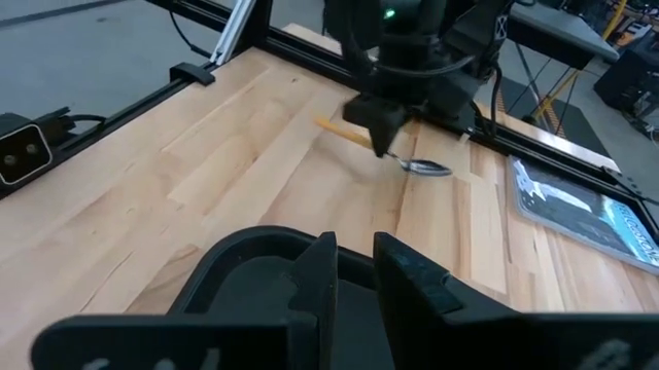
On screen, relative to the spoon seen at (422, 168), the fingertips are lower.
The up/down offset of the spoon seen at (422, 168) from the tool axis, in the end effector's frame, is 8.8 cm down.
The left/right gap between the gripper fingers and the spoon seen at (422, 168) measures 12.6 cm to the right.
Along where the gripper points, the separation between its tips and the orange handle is 38.4 cm.
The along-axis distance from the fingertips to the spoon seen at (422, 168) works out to 36.7 cm.
